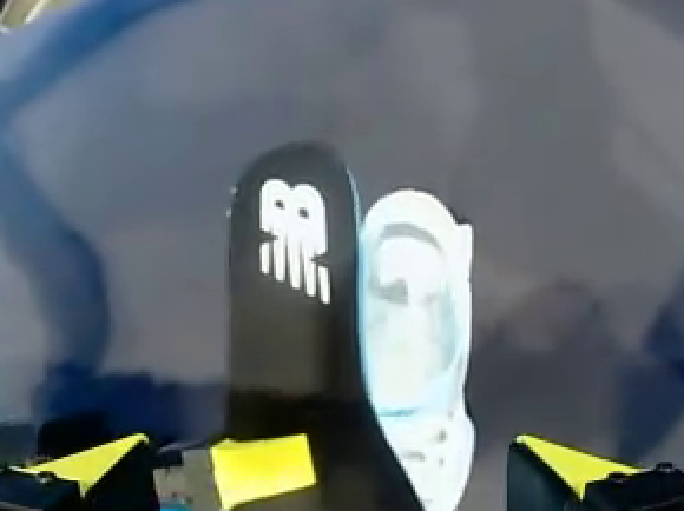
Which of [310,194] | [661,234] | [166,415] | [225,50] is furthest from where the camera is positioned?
[225,50]

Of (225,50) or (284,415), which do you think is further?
(225,50)

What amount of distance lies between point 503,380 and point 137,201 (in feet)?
1.33

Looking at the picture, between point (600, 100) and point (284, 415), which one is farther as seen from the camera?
point (600, 100)

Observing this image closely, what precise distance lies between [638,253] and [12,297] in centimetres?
69.6

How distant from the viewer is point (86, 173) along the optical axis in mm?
526

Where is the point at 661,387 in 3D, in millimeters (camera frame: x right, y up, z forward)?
(285, -117, 367)

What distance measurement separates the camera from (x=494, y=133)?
1.416 ft

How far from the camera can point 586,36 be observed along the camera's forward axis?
16.65 inches

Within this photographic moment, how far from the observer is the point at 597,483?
0.07 meters

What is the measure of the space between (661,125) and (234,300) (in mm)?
424

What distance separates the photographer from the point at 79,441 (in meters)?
0.19

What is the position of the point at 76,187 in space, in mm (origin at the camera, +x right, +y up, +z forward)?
(-312, 81, 526)

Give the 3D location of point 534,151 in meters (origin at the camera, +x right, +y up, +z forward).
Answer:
(0.174, 0.094, 0.421)

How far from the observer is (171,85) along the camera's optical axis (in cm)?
51.4

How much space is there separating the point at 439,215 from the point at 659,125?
26.5 centimetres

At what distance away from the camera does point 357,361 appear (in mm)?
198

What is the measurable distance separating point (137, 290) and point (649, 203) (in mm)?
509

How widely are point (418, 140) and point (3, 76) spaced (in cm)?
62.5

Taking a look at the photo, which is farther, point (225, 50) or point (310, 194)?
point (225, 50)

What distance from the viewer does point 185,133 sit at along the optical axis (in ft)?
1.64

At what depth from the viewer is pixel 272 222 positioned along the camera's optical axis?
0.725 feet

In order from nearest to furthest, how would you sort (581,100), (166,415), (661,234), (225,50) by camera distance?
(661,234) < (581,100) < (166,415) < (225,50)
